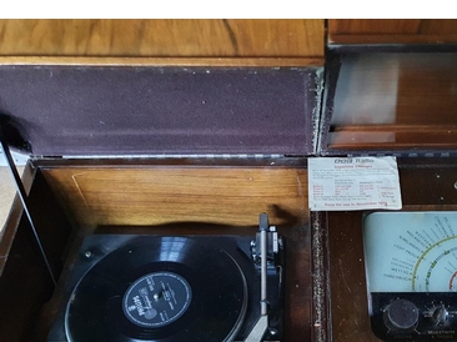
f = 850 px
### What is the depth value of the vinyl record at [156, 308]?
116.6cm

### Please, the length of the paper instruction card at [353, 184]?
12.7cm

